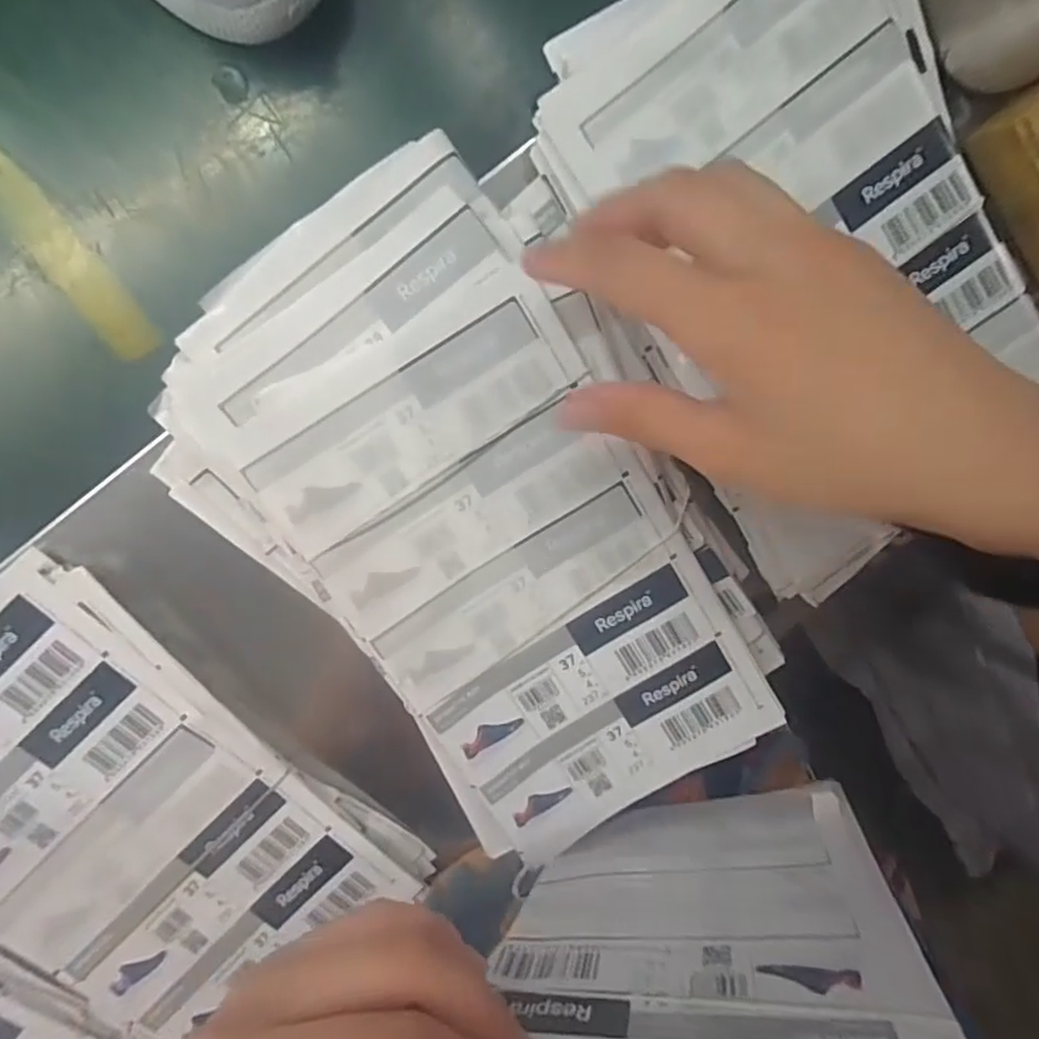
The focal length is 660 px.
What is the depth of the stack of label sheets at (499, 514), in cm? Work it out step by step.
Endpoints: (272, 241), (647, 797)
True span ≈ 29.4 cm
Apparent span = sqrt((647 - 272)^2 + (797 - 241)^2) = 671 px
Distance from the camera = focal length * true span / apparent span = 660 * 29.4 / 671 = 28.9 cm
